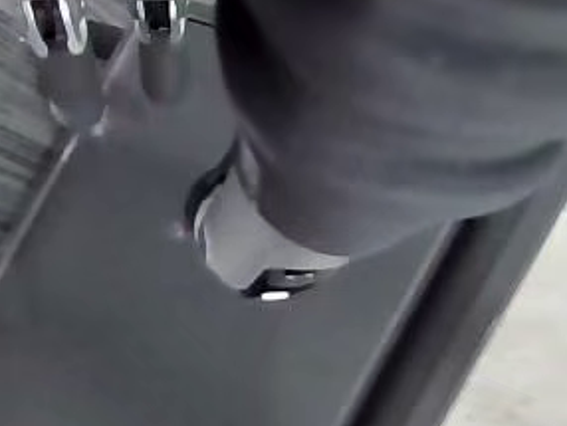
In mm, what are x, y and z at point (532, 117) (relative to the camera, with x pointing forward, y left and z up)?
(65, -26, 10)

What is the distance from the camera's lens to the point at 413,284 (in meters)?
0.32

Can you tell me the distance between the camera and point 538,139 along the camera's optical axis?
0.07 m

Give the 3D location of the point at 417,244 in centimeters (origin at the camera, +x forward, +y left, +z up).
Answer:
(32.2, -6.9, -1.7)

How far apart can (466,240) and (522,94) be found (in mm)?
259

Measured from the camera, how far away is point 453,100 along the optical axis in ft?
0.21

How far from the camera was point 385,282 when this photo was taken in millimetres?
326

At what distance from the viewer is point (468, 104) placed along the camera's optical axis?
0.209 feet

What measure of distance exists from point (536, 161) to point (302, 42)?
0.03 m

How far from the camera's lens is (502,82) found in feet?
0.20

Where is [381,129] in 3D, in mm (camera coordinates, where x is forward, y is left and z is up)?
(68, -11, 9)

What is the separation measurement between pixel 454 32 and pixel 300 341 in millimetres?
296

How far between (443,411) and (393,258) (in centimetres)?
7.7

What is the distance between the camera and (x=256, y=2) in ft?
0.22

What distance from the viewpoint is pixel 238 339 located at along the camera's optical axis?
35.9cm

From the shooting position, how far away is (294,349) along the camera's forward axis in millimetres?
340
